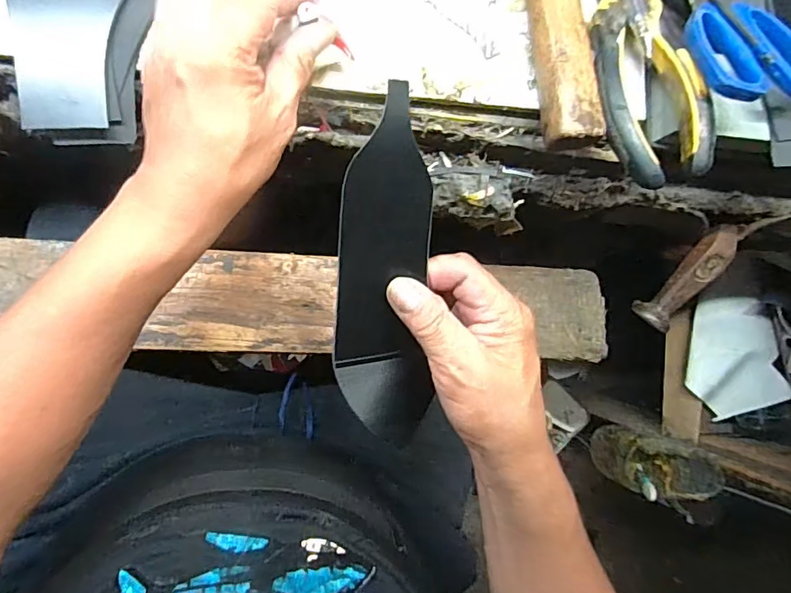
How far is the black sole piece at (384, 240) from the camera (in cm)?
29.7
